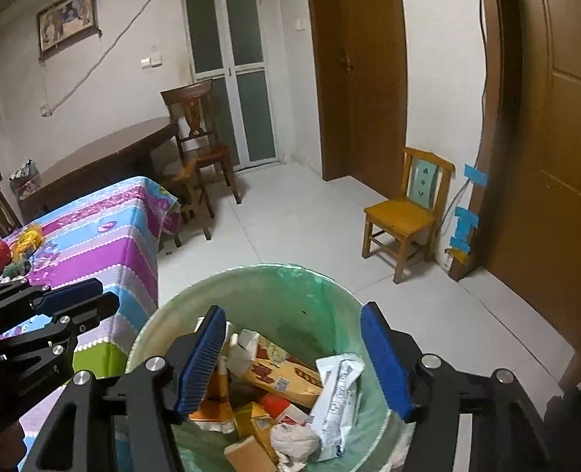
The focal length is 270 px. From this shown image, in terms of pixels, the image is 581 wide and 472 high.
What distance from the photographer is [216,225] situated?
1.727m

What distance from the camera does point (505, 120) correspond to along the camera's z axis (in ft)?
2.226

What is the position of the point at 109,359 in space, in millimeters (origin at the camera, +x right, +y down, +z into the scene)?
(-176, 117, 195)

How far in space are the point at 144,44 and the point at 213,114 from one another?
907 millimetres

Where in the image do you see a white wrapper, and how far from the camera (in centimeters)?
[336, 398], 22.9 centimeters

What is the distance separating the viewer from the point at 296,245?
1462 millimetres

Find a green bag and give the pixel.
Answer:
[282, 288]

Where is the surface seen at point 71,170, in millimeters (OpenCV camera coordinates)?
(-1009, -314, 904)

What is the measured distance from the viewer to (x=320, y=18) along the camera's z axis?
4.564ft

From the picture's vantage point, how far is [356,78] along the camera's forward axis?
157.6cm

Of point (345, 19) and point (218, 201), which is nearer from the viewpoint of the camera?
point (345, 19)

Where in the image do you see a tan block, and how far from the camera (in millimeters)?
(248, 457), 197 millimeters

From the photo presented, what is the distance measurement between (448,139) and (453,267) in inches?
23.10

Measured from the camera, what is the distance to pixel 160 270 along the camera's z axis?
55.14 inches

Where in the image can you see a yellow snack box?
[288,375]

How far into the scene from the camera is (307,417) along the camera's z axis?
0.249 meters

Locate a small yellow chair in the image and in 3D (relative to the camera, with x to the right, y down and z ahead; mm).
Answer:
(409,213), at (529, -102, 1108)

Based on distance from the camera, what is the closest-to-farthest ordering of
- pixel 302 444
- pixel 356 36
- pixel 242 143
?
pixel 302 444, pixel 356 36, pixel 242 143

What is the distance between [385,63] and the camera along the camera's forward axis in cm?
126.7

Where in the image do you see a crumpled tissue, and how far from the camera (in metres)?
[294,441], 0.190 metres

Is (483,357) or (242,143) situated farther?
(242,143)

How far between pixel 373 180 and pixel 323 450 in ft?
6.055

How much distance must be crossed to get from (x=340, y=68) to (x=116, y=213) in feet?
5.906
